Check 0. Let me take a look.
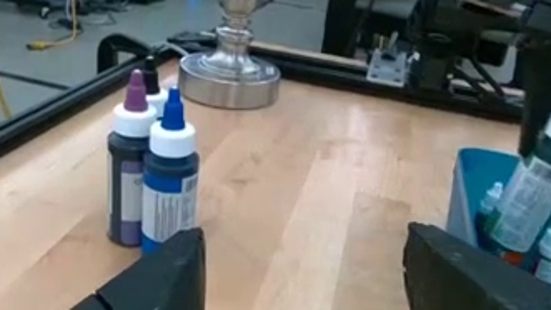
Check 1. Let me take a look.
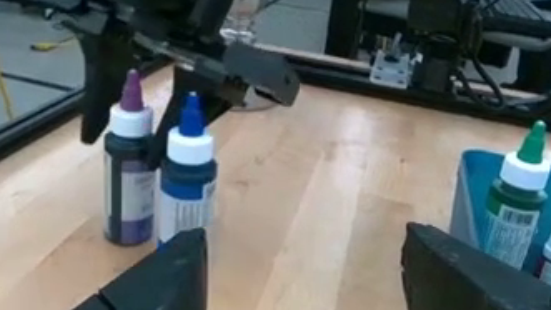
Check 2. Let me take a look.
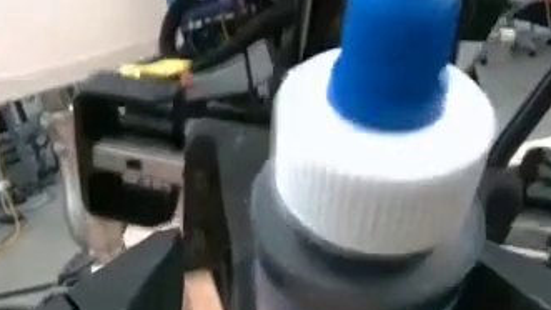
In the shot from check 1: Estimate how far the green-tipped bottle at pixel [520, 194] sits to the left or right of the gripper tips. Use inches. right 6.0
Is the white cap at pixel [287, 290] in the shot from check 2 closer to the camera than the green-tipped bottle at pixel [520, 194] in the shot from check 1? yes
